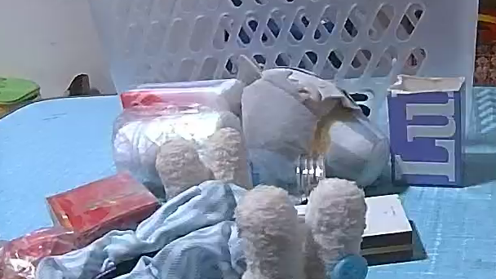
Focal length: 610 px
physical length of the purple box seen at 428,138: 5 cm.
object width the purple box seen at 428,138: 4 cm.
